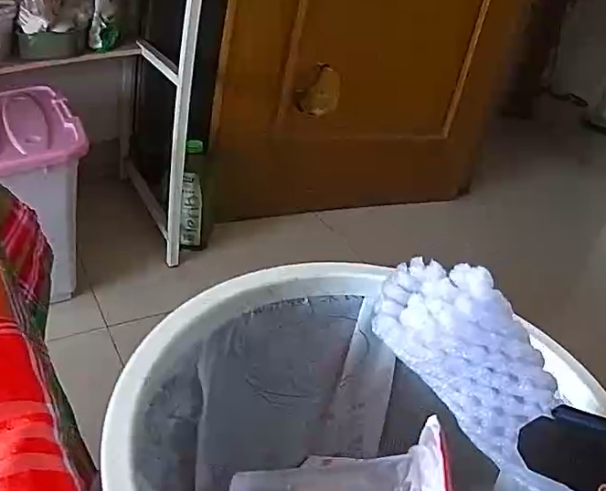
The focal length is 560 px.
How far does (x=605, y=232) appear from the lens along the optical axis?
1798mm

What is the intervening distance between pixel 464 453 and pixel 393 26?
1.108 metres

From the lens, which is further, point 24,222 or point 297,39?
point 297,39

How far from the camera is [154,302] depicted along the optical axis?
104.3 cm

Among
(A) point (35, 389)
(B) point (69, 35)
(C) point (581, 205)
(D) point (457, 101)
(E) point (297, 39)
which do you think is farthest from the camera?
(C) point (581, 205)

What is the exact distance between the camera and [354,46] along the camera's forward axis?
120.4 cm

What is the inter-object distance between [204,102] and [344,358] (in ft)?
3.202

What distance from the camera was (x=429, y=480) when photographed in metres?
0.097

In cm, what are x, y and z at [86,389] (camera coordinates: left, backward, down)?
(35.2, -84.0, 21.9)

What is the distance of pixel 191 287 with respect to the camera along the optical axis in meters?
1.101

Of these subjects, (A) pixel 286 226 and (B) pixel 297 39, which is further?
(A) pixel 286 226

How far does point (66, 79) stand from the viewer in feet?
3.852

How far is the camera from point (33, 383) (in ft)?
0.706

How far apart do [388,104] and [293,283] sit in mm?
1130

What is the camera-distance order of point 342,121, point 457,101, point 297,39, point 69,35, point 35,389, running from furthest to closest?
point 457,101 > point 342,121 > point 297,39 > point 69,35 > point 35,389

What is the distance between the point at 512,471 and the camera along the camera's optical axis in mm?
176

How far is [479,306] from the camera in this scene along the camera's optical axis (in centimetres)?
15.7

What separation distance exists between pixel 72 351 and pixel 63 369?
4.2cm

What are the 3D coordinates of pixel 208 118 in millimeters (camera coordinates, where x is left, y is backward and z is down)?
(203, -1195, -282)

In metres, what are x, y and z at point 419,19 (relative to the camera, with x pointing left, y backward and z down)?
(-0.262, -1.237, -0.545)

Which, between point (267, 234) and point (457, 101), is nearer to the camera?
point (267, 234)

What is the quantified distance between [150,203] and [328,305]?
989 millimetres

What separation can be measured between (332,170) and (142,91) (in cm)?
49.2
